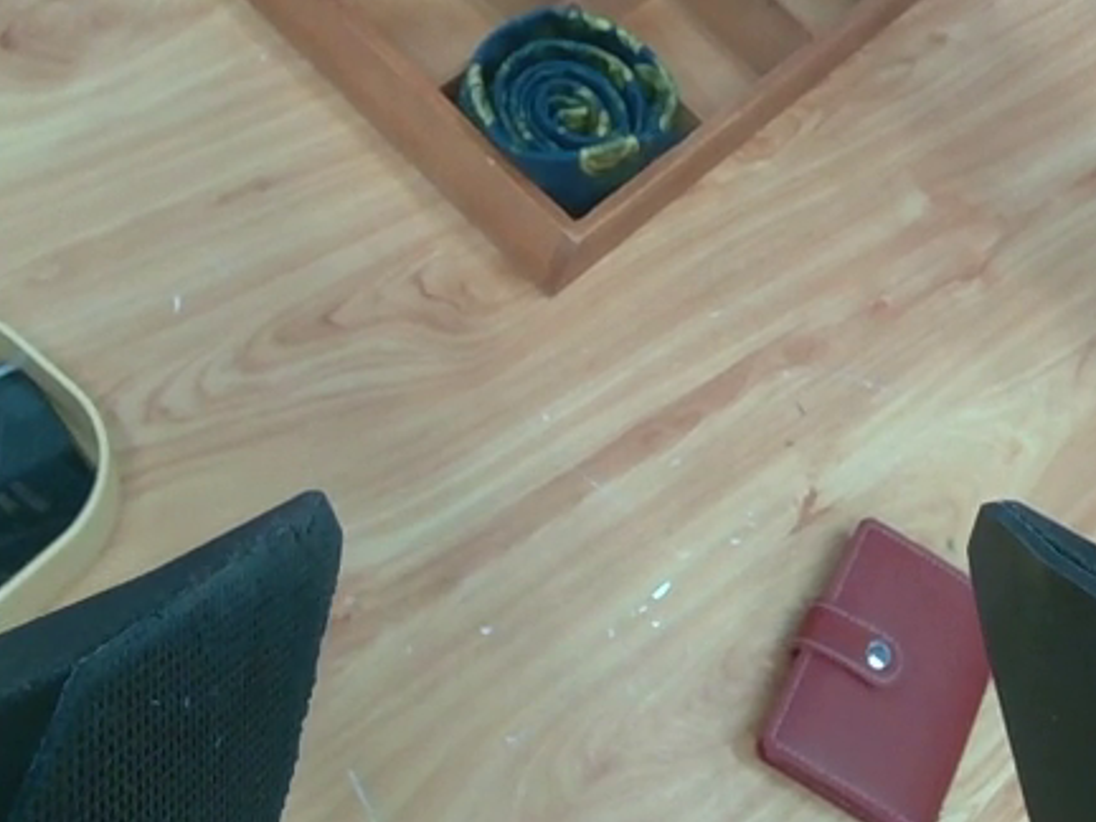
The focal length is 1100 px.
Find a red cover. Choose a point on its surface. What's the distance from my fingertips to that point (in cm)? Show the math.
Where the fingertips would meet: at (651, 508), depth ≈ 14.9 cm
Red cover: at (886, 676), depth ≈ 41.4 cm
Ahead = object depth - fingertip depth = 41.4 - 14.9 = 26.5 cm
Right of the fingertips ≈ 8.8 cm
Down from the fingertips ≈ 9.7 cm
Distance = √(ahead² + right² + down²) = √(26.5² + 8.8² + 9.7²) = 29.6 cm
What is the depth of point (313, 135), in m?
0.472
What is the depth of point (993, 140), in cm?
58.2
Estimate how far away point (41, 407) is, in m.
0.366
